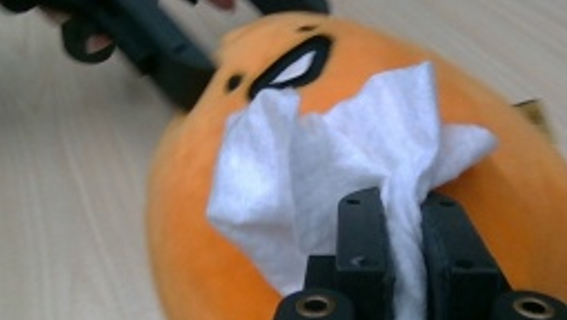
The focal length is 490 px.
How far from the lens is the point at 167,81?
0.483 feet

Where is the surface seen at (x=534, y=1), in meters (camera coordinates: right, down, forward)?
(0.165, -0.105, 0.306)

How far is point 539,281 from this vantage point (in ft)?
0.38

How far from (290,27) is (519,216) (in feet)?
0.30

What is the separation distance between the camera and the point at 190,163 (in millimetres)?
117

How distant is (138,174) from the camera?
265mm

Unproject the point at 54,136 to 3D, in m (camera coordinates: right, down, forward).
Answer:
(-0.132, -0.013, 0.302)

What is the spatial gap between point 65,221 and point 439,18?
0.25 meters

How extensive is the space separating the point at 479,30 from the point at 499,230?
22.0 cm

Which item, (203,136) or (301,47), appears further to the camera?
(301,47)

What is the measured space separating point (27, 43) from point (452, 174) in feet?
1.22

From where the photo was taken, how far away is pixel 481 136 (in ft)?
0.37

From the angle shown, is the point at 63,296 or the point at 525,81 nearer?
the point at 63,296

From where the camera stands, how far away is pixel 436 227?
0.275 feet

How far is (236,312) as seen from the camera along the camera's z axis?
10.5cm

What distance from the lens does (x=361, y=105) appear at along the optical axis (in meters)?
0.12

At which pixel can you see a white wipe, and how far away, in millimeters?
[343, 161], 107 millimeters
